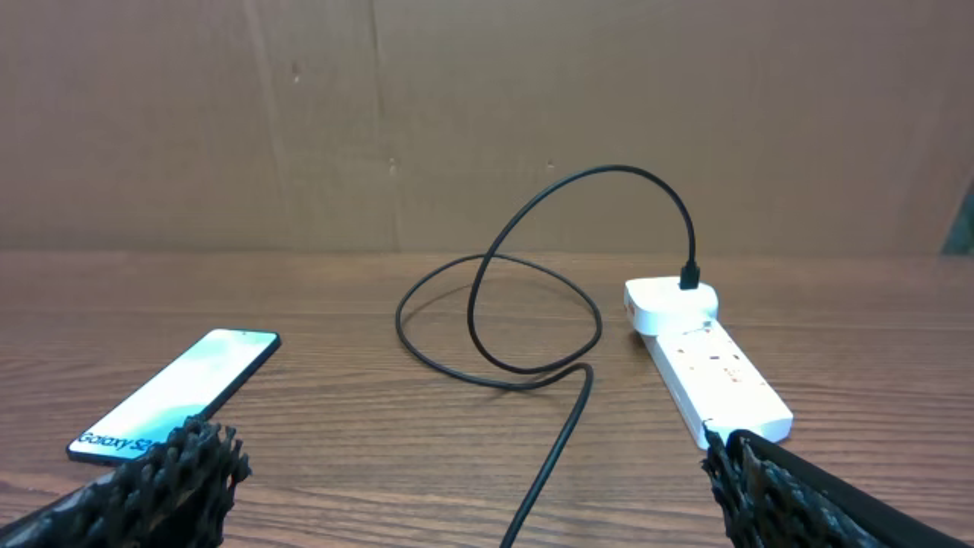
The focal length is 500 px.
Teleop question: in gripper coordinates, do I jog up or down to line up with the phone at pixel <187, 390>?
down
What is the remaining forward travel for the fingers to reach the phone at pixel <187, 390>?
24.2 cm
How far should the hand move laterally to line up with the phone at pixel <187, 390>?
23.6 cm left
